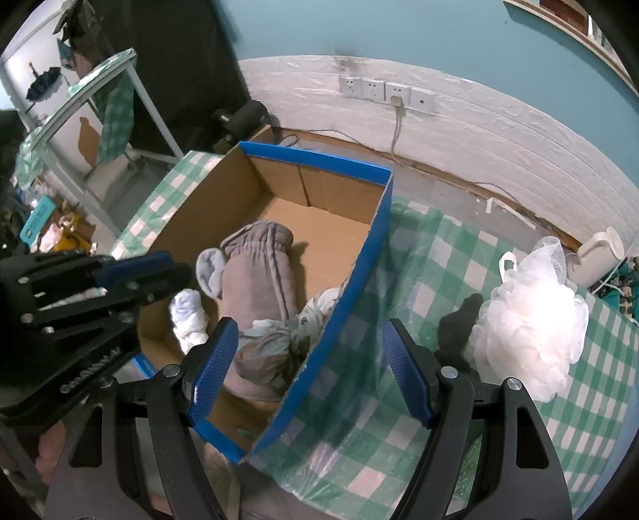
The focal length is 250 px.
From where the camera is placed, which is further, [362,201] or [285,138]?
[285,138]

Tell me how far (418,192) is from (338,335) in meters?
0.709

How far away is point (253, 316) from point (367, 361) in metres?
0.131

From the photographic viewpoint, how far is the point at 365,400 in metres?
0.218

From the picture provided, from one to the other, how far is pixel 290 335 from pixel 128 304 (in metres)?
0.161

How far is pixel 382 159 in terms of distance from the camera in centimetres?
89.0

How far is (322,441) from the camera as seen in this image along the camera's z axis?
208 mm

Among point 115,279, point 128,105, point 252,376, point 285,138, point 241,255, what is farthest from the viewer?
point 285,138

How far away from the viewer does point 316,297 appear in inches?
10.76

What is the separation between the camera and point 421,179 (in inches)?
32.10

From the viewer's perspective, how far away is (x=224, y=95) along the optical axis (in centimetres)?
86.1

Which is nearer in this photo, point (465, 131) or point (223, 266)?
point (223, 266)

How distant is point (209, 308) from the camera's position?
0.313 meters

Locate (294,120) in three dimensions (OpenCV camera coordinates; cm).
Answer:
(-6.6, -62.3, 99.0)

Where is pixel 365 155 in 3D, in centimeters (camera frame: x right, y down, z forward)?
(22.6, -41.4, 91.5)

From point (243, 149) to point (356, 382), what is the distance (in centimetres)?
33.4

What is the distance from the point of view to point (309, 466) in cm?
19.3
